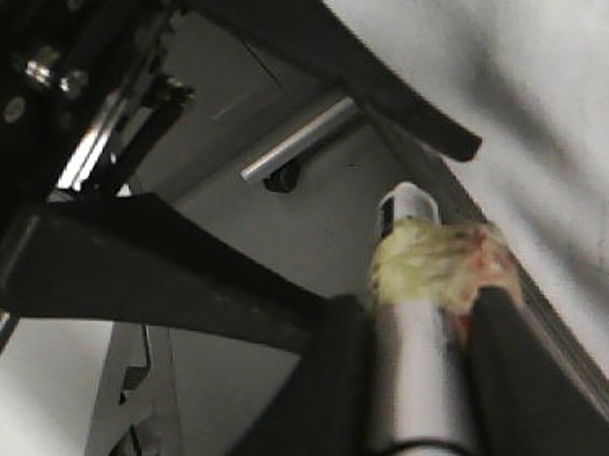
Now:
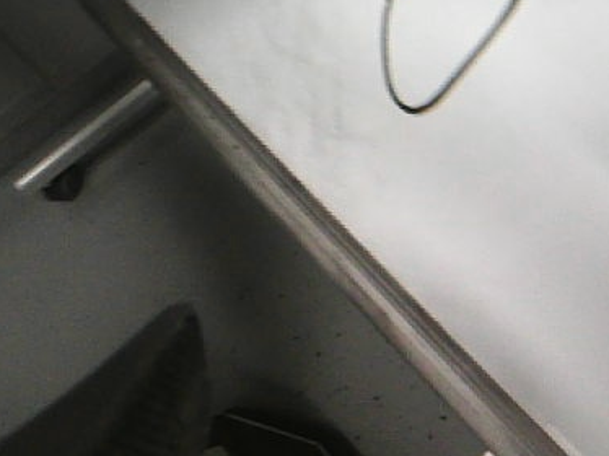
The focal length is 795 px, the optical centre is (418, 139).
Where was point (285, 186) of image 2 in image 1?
[532, 304]
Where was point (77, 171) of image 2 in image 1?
[293, 166]
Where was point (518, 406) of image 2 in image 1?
out of view
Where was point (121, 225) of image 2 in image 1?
[329, 221]
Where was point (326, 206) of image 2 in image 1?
[578, 337]
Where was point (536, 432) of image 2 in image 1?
out of view
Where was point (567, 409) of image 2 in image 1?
out of view
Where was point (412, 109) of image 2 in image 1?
out of view
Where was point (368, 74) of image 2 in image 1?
out of view
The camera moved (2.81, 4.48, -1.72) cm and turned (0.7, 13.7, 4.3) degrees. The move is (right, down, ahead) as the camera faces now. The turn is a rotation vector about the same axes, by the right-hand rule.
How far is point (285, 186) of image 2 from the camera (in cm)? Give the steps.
In image 1: (532, 304)
Lens distortion: small
Corrected for the turn = (532, 304) rotated by (-0.7, -13.7, -4.3) degrees = (354, 311)
Shift in y = 311 - 186 = 125 px
Pixels from centre = 311 - 139 = 172 px
Depth = (focal length * move down - pixels from centre * move ahead) / shift = (795 * 4.48 - 172 * (-1.72)) / 125 = (3561.6 - (-295.84)) / 125 = 3857.44 / 125 = 30.9 cm
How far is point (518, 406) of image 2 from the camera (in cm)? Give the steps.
In image 1: out of view, so can't triangulate
Depth: about 25.4 cm
